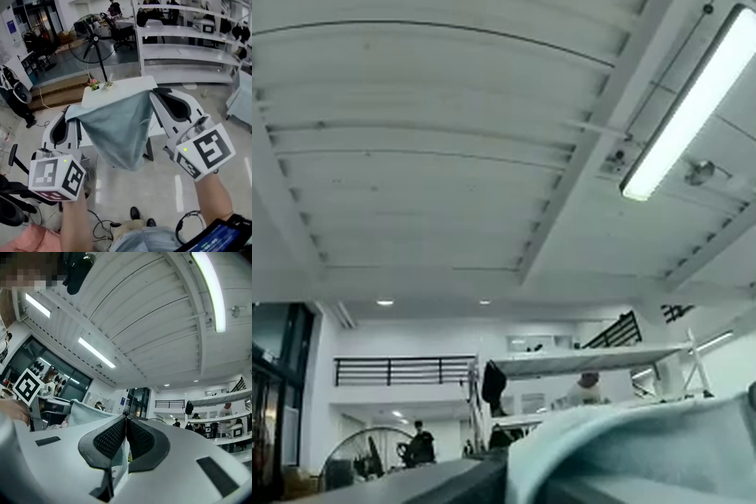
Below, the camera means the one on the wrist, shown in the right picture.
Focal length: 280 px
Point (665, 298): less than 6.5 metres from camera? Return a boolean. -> True
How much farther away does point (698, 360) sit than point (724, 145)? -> 0.36 metres
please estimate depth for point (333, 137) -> 1.51 metres
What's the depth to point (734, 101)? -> 1.47 metres
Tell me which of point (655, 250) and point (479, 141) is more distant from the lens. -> Point (655, 250)
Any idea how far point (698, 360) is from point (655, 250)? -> 1.20 metres
